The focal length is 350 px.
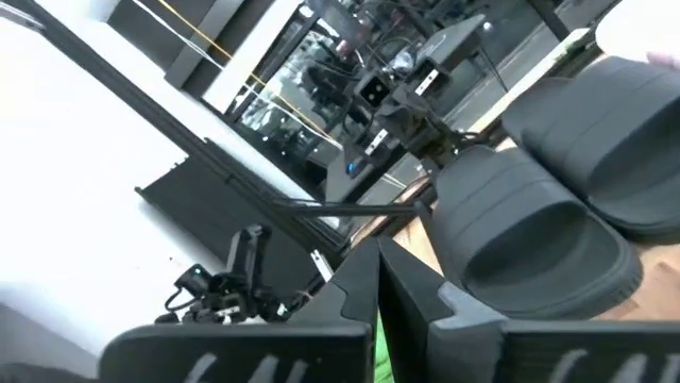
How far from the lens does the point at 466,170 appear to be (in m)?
0.28

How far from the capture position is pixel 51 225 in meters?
2.60

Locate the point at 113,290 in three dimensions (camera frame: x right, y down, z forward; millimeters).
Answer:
(-1792, 755, 2622)

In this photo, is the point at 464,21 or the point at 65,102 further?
the point at 65,102

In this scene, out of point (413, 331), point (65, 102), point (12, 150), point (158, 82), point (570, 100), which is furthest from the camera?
point (158, 82)

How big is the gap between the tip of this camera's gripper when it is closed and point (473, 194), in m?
0.17

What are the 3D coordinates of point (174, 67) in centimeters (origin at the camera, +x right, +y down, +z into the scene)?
(-184.9, -134.5, 368.8)

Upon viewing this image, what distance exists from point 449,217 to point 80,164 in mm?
3651

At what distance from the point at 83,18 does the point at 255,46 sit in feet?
5.54

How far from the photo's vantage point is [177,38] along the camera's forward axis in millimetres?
3574

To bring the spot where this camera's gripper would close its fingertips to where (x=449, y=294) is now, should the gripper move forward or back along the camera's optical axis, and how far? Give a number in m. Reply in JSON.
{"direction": "back", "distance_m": 0.040}

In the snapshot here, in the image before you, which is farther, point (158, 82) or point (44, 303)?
point (158, 82)

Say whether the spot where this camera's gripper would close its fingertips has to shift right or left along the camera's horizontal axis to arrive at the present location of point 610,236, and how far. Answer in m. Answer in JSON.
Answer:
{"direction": "right", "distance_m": 0.140}

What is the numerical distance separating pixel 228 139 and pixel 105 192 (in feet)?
4.41

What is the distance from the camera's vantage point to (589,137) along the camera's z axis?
8.57 inches

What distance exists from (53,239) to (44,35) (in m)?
2.54

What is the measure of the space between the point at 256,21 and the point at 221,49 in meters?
0.48

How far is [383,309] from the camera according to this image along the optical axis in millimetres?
91

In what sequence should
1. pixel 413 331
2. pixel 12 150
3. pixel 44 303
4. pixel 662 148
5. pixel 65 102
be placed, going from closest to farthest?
pixel 413 331, pixel 662 148, pixel 44 303, pixel 12 150, pixel 65 102

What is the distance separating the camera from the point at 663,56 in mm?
226

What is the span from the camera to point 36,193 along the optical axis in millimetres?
2651

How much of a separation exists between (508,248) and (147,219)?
3485 mm

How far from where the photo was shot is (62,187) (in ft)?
9.15

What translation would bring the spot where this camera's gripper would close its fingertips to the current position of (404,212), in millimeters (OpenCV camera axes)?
(124, 27, 690)

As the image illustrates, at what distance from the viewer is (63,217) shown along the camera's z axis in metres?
2.68

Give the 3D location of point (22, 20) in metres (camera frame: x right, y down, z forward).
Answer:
(-0.641, -0.340, 0.678)
